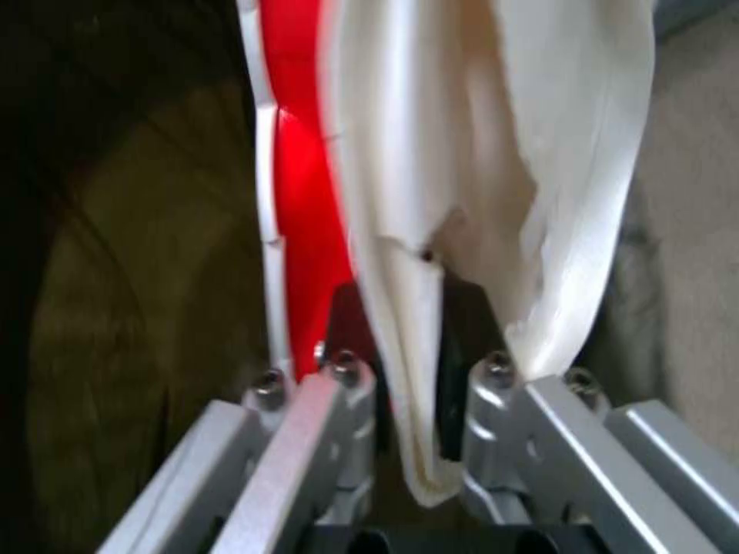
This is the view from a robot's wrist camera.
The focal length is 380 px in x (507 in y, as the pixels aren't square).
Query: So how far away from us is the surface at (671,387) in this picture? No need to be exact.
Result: About 42 centimetres.
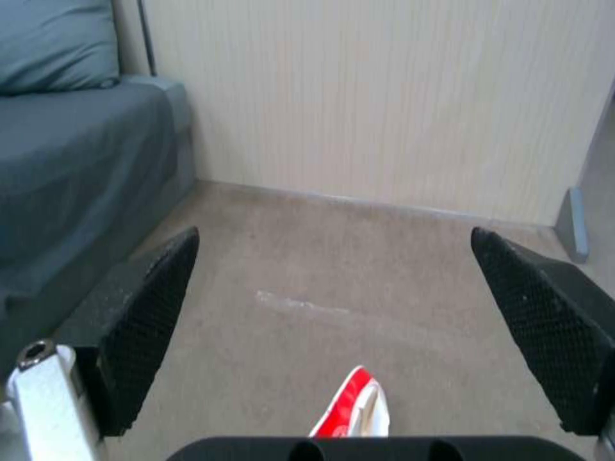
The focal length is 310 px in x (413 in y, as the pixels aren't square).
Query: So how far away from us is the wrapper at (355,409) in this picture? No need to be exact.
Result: About 51 centimetres.
